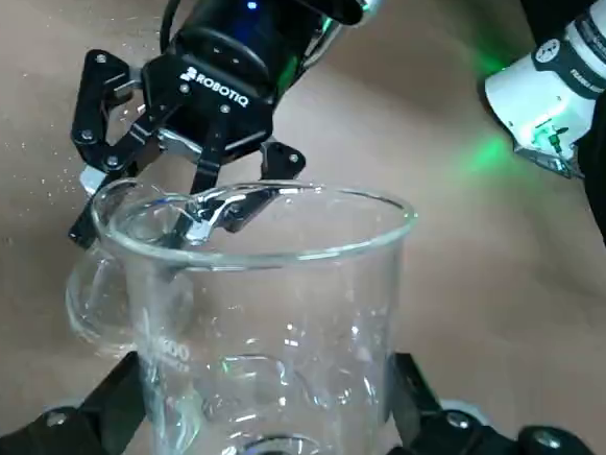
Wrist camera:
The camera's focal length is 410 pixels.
camera range to the spot at [597, 332] (mm) = 600
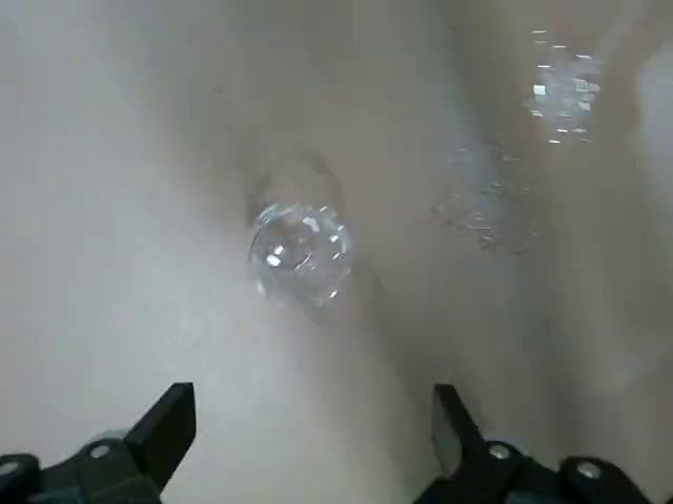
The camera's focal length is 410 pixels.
camera range to the spot at [569, 51] (mm) = 520
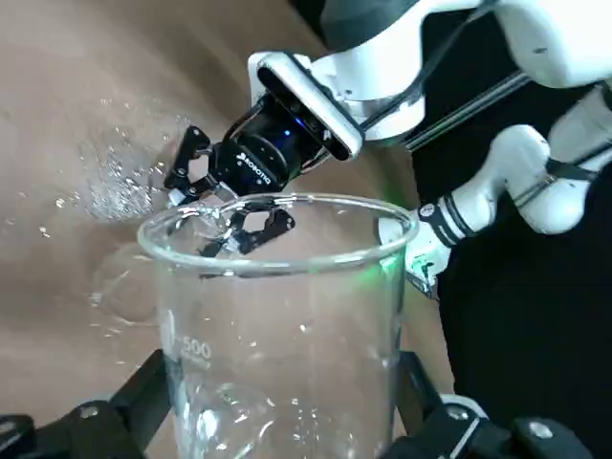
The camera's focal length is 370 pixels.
camera range to the spot at [268, 273] (mm) = 114
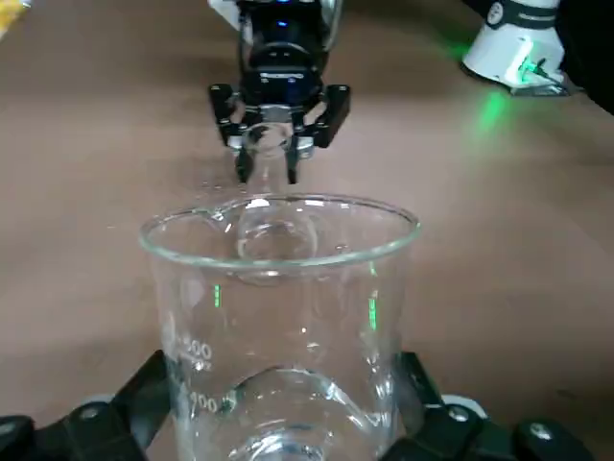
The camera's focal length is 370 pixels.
camera range to the spot at [434, 295] (mm) = 413
